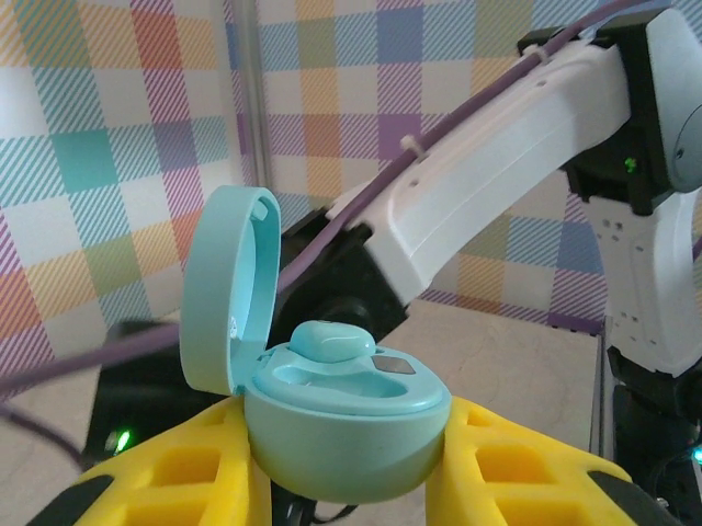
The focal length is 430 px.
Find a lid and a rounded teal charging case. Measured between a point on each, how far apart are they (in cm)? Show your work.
Lid: pixel (233, 269), depth: about 6.4 cm
Rounded teal charging case: pixel (347, 413), depth: about 6.4 cm
Offset across the image: about 2.7 cm
Depth offset = 6.4 - 6.4 = 0.0 cm
Total distance = sqrt(offset across the image^2 + depth offset^2) = sqrt(2.7^2 + 0.0^2) = 2.7 cm
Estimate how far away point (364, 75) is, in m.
0.818
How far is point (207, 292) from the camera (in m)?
0.065
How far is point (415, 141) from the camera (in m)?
0.245
